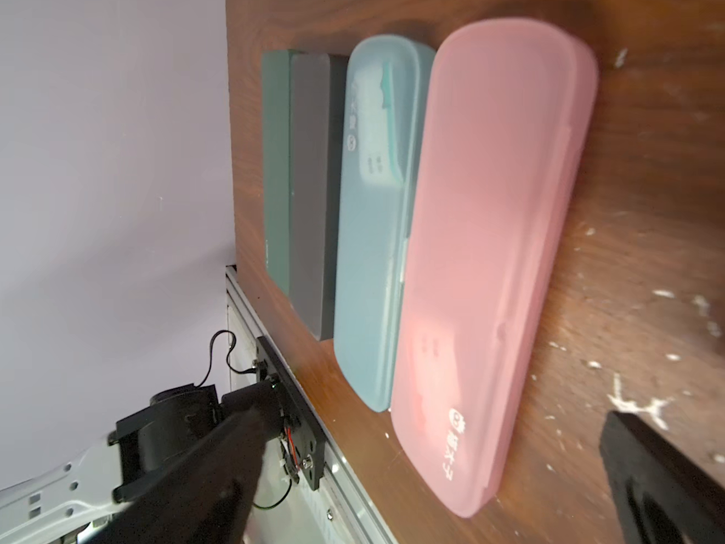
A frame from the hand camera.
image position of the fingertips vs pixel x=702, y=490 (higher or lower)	higher
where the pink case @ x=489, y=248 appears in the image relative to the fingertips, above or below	above
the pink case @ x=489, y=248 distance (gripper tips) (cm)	8.0
